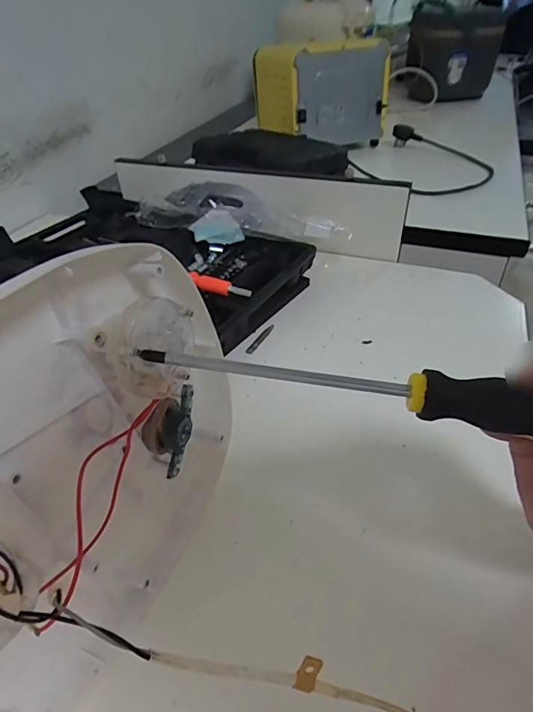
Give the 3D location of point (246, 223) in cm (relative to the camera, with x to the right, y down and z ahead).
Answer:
(-2.3, -15.5, 51.8)

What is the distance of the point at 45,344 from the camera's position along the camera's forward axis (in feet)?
0.670

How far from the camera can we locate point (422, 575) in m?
0.267

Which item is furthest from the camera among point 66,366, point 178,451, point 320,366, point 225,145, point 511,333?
point 225,145

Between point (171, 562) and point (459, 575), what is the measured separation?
0.175 m

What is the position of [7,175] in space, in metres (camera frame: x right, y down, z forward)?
(-0.372, -0.258, 0.633)

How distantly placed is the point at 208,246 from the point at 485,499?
397 mm

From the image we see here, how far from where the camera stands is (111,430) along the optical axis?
0.822 feet

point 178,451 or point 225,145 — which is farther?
point 225,145

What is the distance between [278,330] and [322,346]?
1.88 inches

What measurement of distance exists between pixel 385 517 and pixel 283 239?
0.336 metres

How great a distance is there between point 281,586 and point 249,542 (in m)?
0.033

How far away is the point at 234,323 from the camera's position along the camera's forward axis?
0.411 metres

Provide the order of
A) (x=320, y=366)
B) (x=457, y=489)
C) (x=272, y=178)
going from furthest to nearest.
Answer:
(x=272, y=178) > (x=320, y=366) > (x=457, y=489)

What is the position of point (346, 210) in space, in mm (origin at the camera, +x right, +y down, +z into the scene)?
(104, -189, 573)

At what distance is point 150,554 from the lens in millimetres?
269

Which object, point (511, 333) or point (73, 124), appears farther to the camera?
point (73, 124)

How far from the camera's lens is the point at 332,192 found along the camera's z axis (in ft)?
1.779

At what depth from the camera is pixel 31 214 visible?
678mm

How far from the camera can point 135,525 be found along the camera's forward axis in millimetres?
276

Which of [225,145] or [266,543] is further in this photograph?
[225,145]

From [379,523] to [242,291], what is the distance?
0.788 feet

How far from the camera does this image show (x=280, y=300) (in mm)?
470
